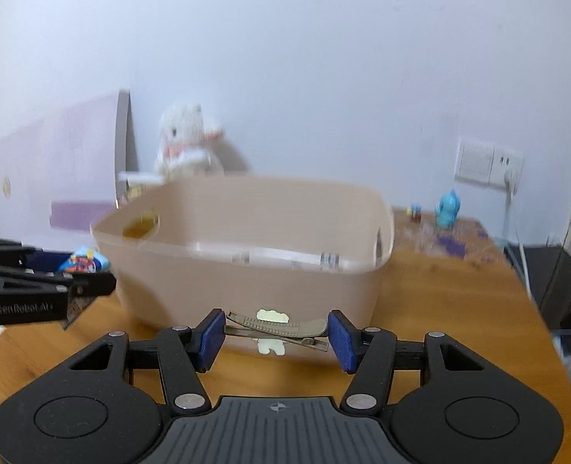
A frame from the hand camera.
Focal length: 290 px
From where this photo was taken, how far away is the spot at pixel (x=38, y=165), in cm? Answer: 71 cm
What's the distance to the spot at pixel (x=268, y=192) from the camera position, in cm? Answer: 39 cm
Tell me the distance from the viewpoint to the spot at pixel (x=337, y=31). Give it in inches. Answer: 19 in
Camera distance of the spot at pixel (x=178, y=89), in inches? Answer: 24 in
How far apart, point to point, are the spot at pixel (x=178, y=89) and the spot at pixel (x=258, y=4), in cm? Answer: 27 cm
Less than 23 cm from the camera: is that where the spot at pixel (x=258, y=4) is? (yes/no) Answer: no
